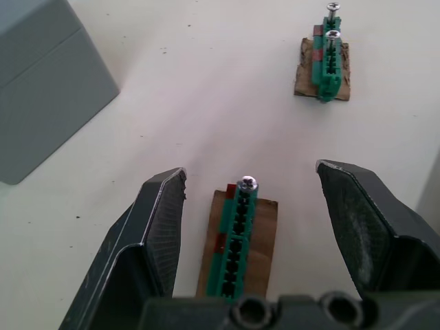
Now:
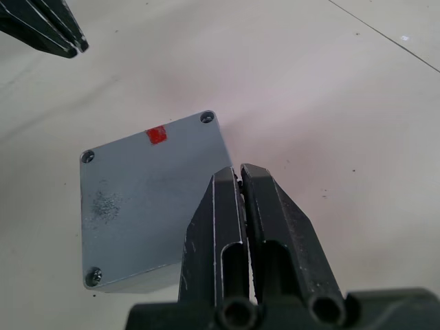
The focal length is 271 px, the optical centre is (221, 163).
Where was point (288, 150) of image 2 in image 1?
[120, 22]
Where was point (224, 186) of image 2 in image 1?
on the gripper
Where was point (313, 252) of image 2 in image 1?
on the gripper
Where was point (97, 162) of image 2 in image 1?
out of view
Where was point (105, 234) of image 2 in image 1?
out of view
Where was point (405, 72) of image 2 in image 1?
out of view
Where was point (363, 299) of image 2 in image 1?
on the gripper
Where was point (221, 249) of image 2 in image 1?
on the gripper
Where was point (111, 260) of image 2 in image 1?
out of view
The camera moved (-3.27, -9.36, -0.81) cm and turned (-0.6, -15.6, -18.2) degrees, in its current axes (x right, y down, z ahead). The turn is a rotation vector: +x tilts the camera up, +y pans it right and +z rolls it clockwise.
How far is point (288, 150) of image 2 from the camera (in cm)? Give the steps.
Match in image 1: (120, 22)
Lens distortion: small
Without the rotation = (120, 22) rotated by (0.6, 15.6, 18.2) degrees = (243, 12)
Parallax in y = 12 - 150 = -138 px
Pixels from centre = 12 - 163 = -151 px
Depth = (focal length × move down - pixels from centre × move ahead) / parallax = (271 × (-9.36) - (-151) × (-0.81)) / (-138) = (-2536.56 - 122.31) / (-138) = -2658.87 / (-138) = 19.3 cm
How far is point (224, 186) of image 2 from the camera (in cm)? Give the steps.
Match in image 1: it moves with the camera, so can't triangulate
Depth by eye ≈ 8.8 cm
